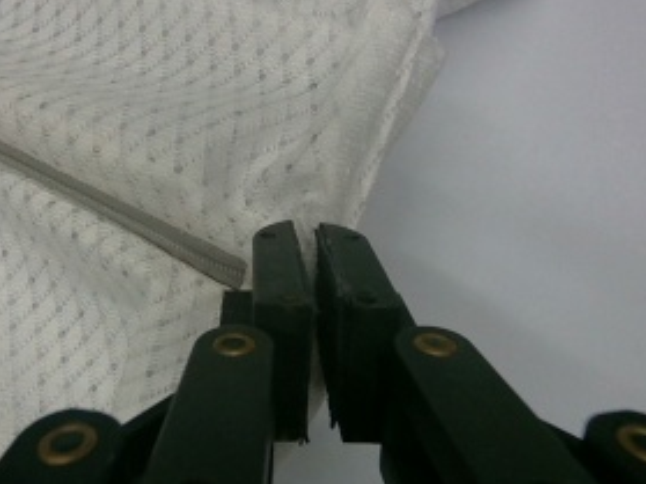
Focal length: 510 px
What's the distance to the point at <508, 325> from the camera position? (Unit: centimetres) Leave out the unit. 16.1
What's the distance to the point at <633, 362> from the camera position? (Unit: centimetres) Leave out the unit. 16.3
What's the distance to the point at <181, 332> from the camera position? (Unit: centimetres) Leave out the unit. 12.0
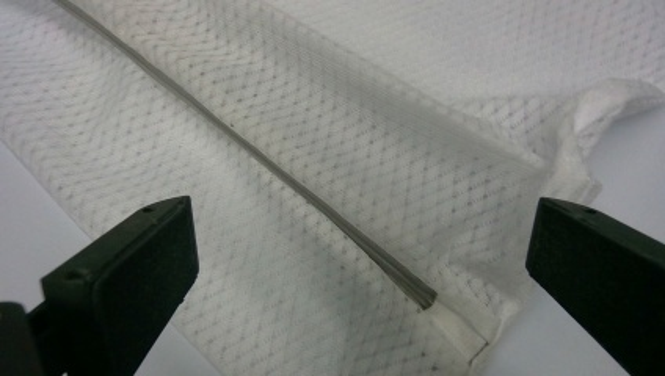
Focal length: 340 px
What's the distance to the point at <203, 180> from the camera position? (Unit: centimetres) Leave out the unit. 16.4
What's the distance to the point at <491, 83> from the camera position? (Unit: centimetres) Leave out the unit. 17.5
What's the distance to the point at <505, 357> from the camera position? (Unit: centimetres) Leave out the unit. 14.1
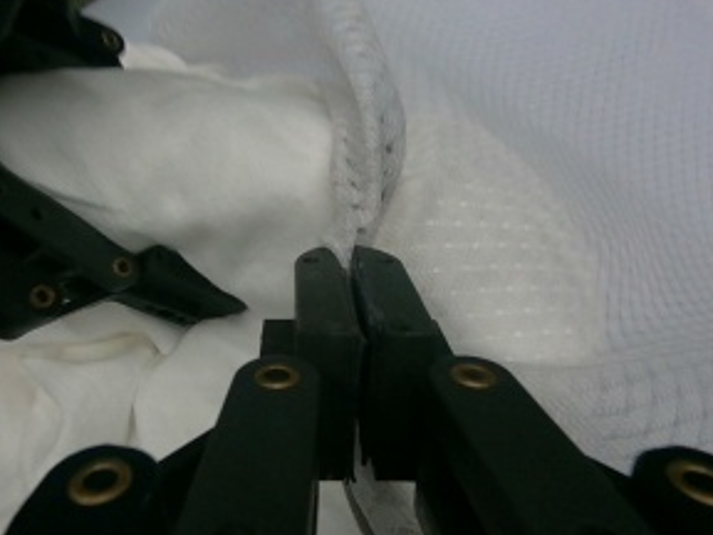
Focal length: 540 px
What's the distance to the point at <422, 419> from the camera position? (Unit: centimetres) Leave out the unit. 8.0
What's the distance to the point at <644, 226> from the camera position? (Unit: centimetres) Leave out the unit. 26.3
What's the distance to the point at <585, 73> from the camera position? (Unit: centimetres) Leave out the unit. 29.6
